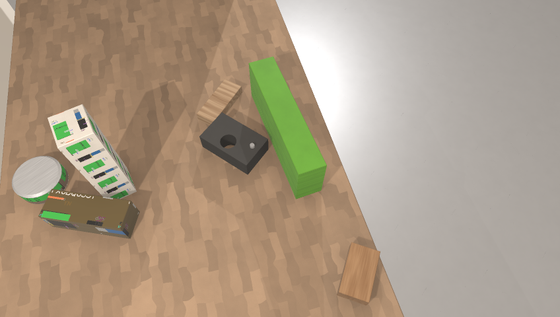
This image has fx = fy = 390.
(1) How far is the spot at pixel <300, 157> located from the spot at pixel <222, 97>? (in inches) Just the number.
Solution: 9.9
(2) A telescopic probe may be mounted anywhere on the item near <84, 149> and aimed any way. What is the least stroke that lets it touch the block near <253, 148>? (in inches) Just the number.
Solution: 5.7
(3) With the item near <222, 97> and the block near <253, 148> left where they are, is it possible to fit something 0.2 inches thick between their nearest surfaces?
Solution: yep
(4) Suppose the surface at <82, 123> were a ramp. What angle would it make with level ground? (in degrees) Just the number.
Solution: 0
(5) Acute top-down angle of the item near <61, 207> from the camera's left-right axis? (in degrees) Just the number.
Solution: 9
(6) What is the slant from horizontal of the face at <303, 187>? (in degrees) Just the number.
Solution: 90
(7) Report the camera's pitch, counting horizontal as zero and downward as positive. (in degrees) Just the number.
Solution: 60
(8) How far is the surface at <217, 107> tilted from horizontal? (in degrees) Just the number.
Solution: 0
